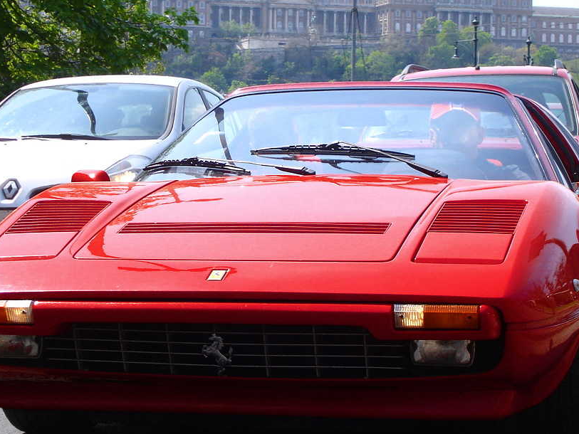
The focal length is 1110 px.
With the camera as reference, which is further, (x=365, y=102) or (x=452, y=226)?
(x=365, y=102)

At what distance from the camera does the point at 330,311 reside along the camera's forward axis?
2.86 m

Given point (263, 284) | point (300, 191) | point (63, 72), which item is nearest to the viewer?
point (263, 284)

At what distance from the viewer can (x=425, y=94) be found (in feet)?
14.2

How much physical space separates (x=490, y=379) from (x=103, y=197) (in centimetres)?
144

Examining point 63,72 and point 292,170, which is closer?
point 292,170

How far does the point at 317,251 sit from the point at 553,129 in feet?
6.52

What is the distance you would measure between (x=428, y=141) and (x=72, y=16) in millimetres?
16988

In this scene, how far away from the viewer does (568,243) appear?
3263 millimetres

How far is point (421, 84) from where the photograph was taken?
441 cm

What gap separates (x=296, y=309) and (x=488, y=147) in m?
1.42

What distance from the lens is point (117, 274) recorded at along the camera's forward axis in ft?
9.99

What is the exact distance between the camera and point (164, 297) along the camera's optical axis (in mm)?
2944

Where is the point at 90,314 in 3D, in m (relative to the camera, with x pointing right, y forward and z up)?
(-0.53, 2.98, -0.26)

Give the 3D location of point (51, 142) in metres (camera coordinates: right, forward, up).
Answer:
(-1.75, 8.14, 0.55)

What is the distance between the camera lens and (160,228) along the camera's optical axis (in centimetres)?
333

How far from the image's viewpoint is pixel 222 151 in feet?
13.5

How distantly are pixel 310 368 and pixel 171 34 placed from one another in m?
20.9

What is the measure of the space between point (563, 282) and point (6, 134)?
6281 mm

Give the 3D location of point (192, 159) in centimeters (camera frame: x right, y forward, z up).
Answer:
(-35, 402, 21)

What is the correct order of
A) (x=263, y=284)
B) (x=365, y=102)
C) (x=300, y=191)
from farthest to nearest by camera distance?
(x=365, y=102) > (x=300, y=191) > (x=263, y=284)

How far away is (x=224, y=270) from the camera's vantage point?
3.00 meters
